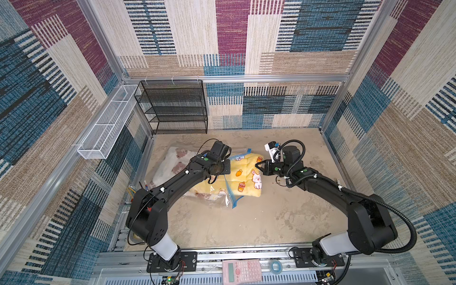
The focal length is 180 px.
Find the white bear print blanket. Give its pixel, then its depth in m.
(176, 157), 1.039 m
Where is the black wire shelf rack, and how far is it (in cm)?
(169, 108), 112.5 cm
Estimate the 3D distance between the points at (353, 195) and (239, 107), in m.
0.795
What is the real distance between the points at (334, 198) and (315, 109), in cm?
77.4
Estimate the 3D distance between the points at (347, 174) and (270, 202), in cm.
49.5
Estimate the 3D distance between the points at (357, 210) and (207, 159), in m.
0.449
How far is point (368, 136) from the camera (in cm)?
85.9
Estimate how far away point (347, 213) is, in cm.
48.6
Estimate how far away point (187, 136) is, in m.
1.203
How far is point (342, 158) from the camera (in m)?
1.072
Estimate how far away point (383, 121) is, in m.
0.770
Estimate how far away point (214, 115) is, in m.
1.168
